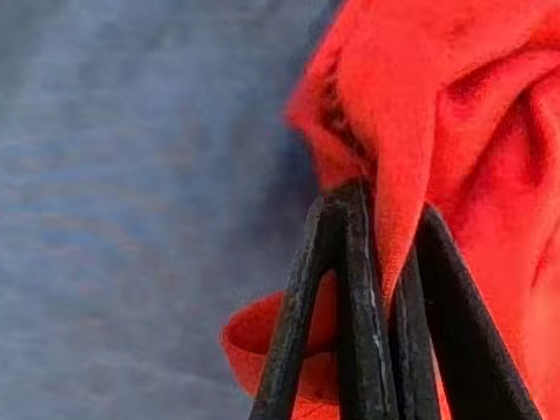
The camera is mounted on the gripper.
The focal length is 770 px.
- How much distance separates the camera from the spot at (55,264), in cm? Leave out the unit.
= 15.6
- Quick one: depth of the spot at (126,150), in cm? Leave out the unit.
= 16.1
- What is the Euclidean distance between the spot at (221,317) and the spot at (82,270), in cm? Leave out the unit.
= 3.0
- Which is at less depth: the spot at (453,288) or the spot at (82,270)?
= spot at (453,288)
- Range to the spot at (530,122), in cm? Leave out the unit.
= 16.1
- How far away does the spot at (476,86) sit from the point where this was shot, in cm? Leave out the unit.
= 16.0
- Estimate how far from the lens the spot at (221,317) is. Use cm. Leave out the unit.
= 16.3
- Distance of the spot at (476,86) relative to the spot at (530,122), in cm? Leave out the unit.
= 1.4
